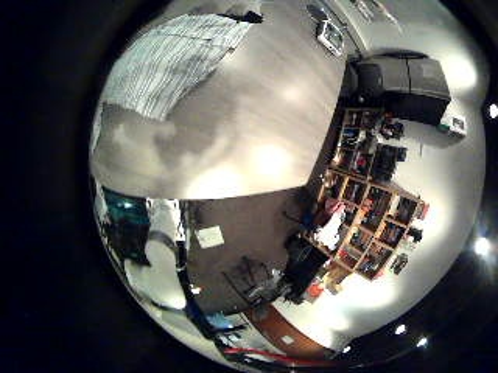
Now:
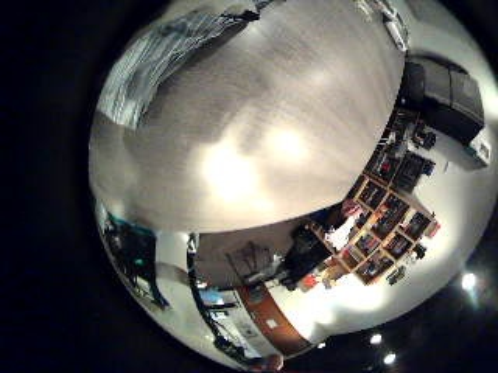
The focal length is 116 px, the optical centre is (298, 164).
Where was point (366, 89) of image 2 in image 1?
[297, 93]
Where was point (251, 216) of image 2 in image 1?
[224, 186]
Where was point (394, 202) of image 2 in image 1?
[377, 194]
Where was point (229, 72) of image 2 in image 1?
[208, 97]
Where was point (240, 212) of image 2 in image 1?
[216, 180]
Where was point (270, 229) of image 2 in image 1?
[261, 241]
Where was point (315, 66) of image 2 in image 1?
[253, 87]
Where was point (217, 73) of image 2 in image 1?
[203, 98]
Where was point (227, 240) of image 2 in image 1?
[221, 256]
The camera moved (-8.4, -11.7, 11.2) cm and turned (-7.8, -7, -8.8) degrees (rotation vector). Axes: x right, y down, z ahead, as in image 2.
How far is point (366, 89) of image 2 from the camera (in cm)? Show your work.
In image 1: (297, 93)
Lens distortion: too large to triangulate
Estimated depth: about 23.5 cm
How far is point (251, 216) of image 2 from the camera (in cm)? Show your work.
In image 1: (224, 186)
Lens distortion: too large to triangulate
Estimated depth: about 21.6 cm
